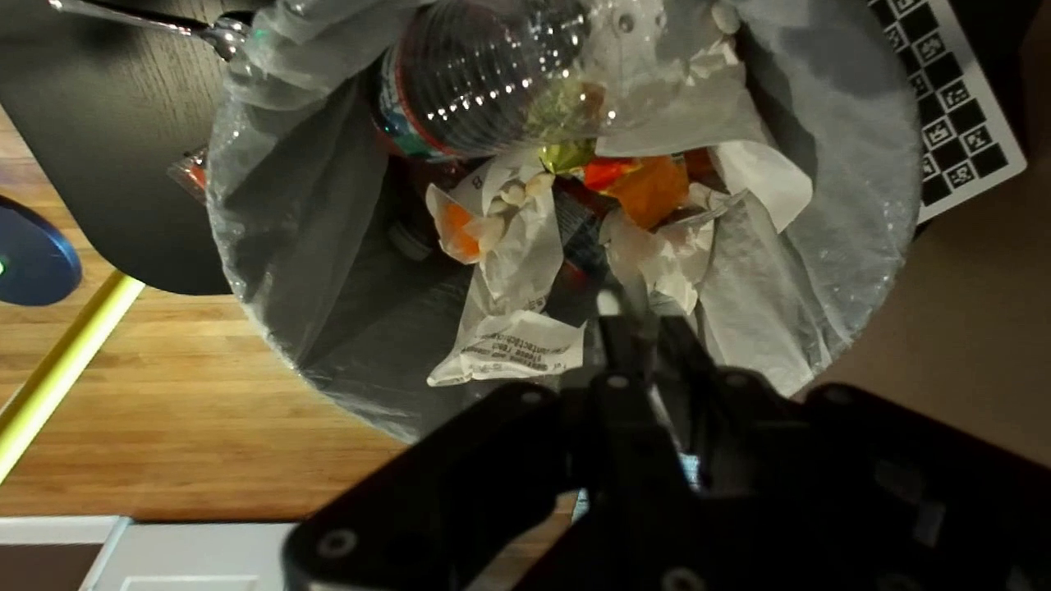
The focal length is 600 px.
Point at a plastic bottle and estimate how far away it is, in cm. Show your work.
Location: (509, 75)
Edge pixels: (375, 80), (685, 80)
Span in pixels = 685 - 375 = 310 px
Physical span: about 12.6 cm
Distance = focal length * physical span / span in pixels = 600 * 12.6 / 310 = 24.4 cm
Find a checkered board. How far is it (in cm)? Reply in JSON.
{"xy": [972, 153], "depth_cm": 45.6}
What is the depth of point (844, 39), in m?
0.188
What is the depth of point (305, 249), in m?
0.275
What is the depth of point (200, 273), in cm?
60.8
